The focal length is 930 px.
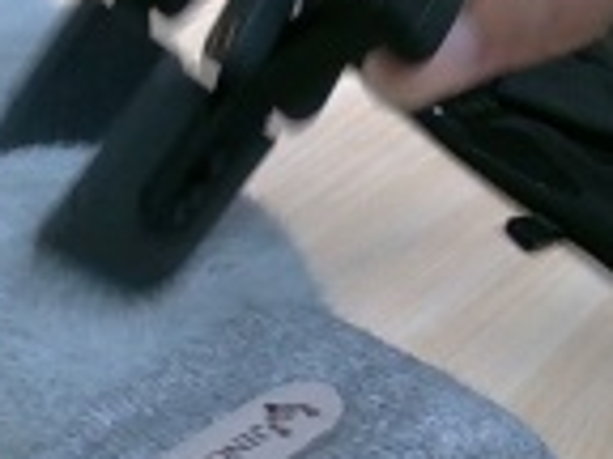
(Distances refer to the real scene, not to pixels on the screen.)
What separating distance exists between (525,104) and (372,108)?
5.8 centimetres

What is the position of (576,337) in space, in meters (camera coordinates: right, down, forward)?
(0.080, 0.033, 0.282)

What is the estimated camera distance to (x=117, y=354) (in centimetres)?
16.1

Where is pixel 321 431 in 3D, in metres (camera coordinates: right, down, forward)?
(0.002, 0.033, 0.147)

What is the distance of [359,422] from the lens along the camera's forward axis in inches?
5.84

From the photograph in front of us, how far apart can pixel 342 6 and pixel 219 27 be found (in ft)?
0.072

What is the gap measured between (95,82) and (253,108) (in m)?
0.053

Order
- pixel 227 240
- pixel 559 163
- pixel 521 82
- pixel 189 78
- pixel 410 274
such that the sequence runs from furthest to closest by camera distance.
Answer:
1. pixel 521 82
2. pixel 559 163
3. pixel 410 274
4. pixel 227 240
5. pixel 189 78

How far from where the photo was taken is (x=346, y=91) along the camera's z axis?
14.49 inches

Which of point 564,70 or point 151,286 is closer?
point 151,286

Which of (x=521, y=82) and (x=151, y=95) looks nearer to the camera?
(x=151, y=95)

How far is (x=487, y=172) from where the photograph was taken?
339 mm

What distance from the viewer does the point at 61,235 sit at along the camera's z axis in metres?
0.154

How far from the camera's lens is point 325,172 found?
32.3cm

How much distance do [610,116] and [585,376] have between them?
0.131m

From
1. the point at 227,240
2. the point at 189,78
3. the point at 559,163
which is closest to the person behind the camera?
the point at 189,78

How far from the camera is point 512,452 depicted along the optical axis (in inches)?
5.85

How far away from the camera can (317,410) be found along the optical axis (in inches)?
5.93

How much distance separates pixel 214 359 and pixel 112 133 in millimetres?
43

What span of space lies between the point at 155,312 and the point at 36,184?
4.1 centimetres

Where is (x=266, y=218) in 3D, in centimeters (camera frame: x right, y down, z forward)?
(-0.9, -0.2, 19.5)

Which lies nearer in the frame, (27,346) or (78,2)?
(27,346)

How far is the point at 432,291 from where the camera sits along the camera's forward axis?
0.285 meters
